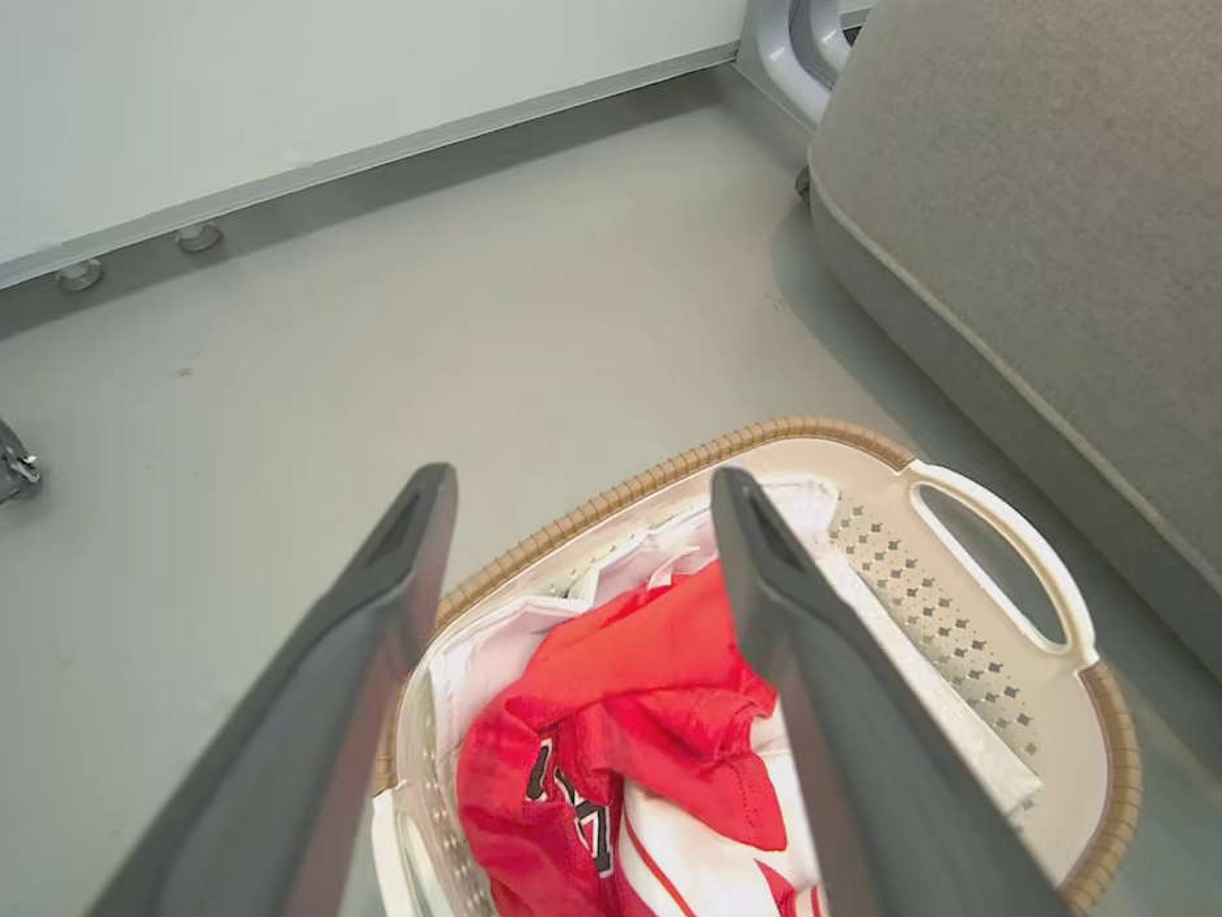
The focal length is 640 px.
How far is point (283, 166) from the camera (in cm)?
50.6
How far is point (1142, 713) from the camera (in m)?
0.407
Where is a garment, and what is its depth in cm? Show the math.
Position in the image: (636, 701)
Opposite edges: (459, 806), (751, 740)
Apparent size = √((751 − 459)² + (806 − 740)²) = 299 px
True size ≈ 13.6 cm
Distance from the camera = focal length × true size / apparent size = 640 × 13.6 / 299 = 29.1 cm
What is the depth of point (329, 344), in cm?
52.6
